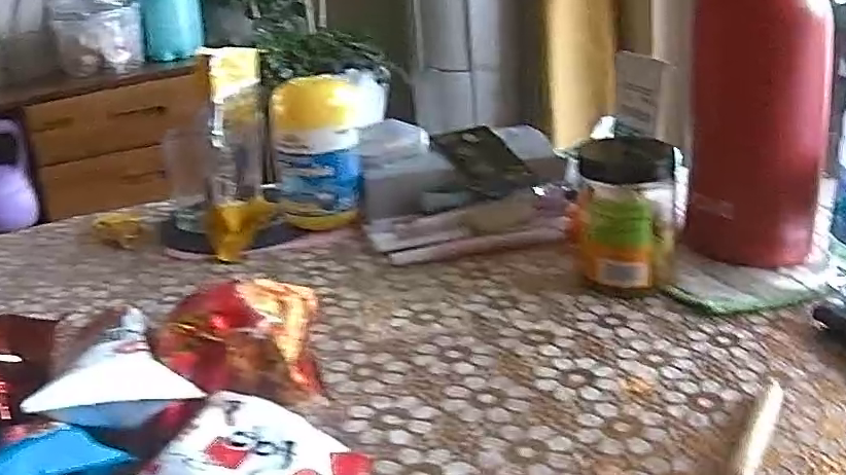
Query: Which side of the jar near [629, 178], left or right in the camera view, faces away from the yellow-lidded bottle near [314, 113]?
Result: right
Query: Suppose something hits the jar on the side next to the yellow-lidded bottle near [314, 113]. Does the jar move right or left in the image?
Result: right
